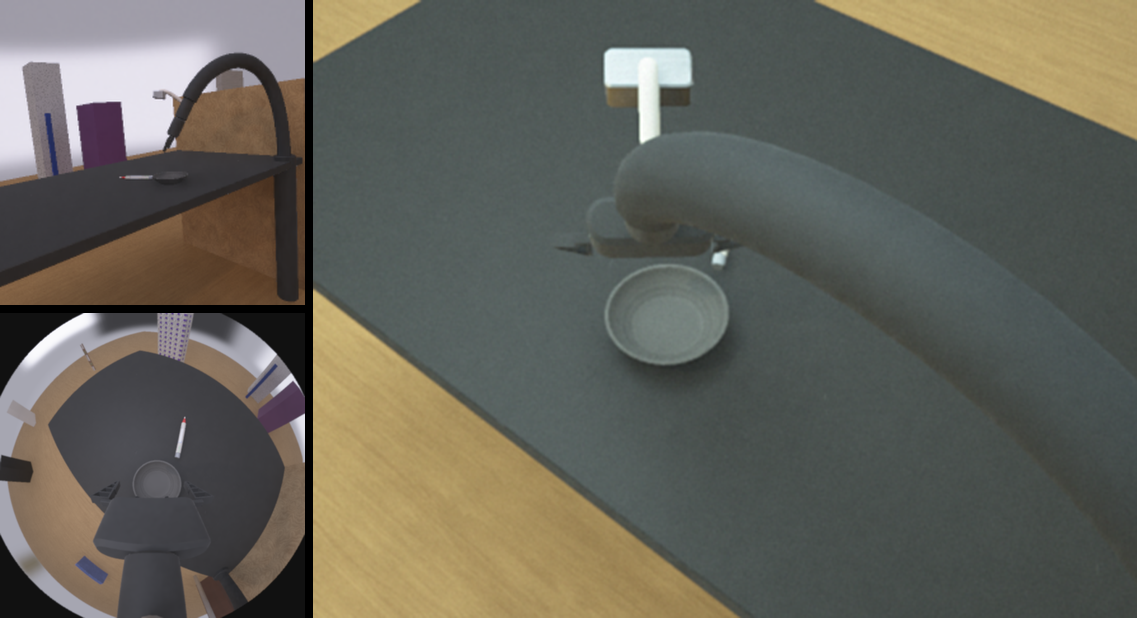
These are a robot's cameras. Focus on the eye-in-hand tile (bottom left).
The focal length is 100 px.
- Estimate the camera's range to the marker near (180, 439). Answer in cm. Leave out the unit.
= 28.6
- Estimate the camera's range to the bowl near (157, 480). Answer in cm. Leave out the unit.
= 28.3
- Estimate the camera's range to the point at (246, 435). Answer in cm. Leave out the unit.
= 29.7
- Estimate the camera's range to the point at (239, 391). Answer in cm. Leave out the unit.
= 106.3
- Estimate the camera's range to the point at (113, 379). Answer in cm. Leave out the unit.
= 35.2
